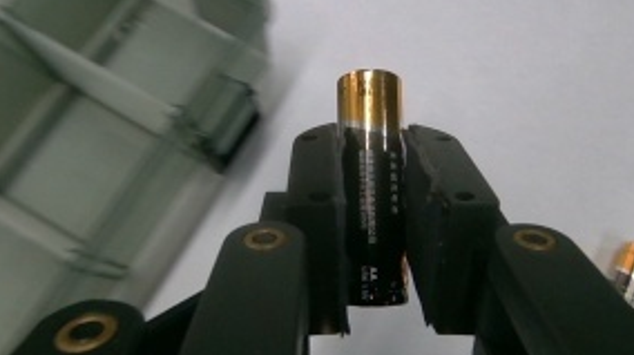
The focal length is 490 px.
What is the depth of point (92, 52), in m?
0.184
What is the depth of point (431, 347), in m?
0.166
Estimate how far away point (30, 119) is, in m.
0.175
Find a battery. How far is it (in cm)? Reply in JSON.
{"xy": [369, 88], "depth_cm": 11.0}
